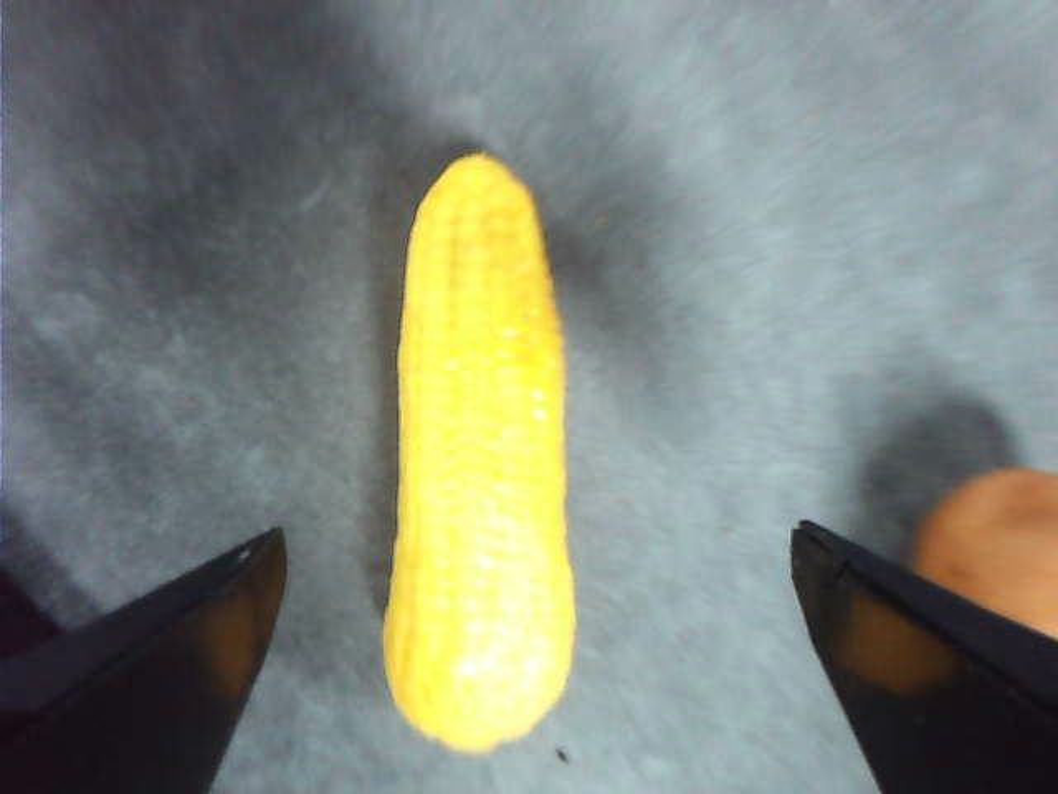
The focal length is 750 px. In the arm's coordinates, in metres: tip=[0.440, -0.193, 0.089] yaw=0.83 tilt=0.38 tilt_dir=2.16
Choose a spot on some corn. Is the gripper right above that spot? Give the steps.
Corn: at (480, 455)
Where the gripper would land: (526, 518)
Offset right in the image: about -0.010 m
Offset up in the image: about 0.014 m
Image right, in the arm's axes = (cos(yaw), sin(yaw)) = (cos(0.83), sin(0.83)) = (0.675, 0.738)
Image up, in the arm's axes = (-sin(yaw), cos(yaw)) = (-0.738, 0.675)
Move = offset right * image right + offset up * image up = -0.010 * (0.675, 0.738) + 0.014 * (-0.738, 0.675) = (-0.017, 0.002) m
Target = tip + move = (0.440, -0.193) + (-0.017, 0.002) = (0.423, -0.191) m
Length of the move = sqrt((-0.017)^2 + 0.002^2) = 0.017 m
Lined up (within 0.02 m)? 0.017 < 0.02, so yes
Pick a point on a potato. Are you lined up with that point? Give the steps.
Potato: at (999, 536)
Where the gripper would land: (526, 518)
Offset right in the image: about 0.112 m
Offset up in the image: about -0.007 m
Image right, in the arm's axes = (cos(yaw), sin(yaw)) = (cos(0.83), sin(0.83)) = (0.675, 0.738)
Image up, in the arm's axes = (-sin(yaw), cos(yaw)) = (-0.738, 0.675)
Move = offset right * image right + offset up * image up = 0.112 * (0.675, 0.738) + (-0.007) * (-0.738, 0.675) = (0.081, 0.078) m
Target = tip + move = (0.440, -0.193) + (0.081, 0.078) = (0.521, -0.115) m
Length of the move = sqrt(0.081^2 + 0.078^2) = 0.112 m
Lined up (within 0.02 m)? 0.112 >= 0.02, so no
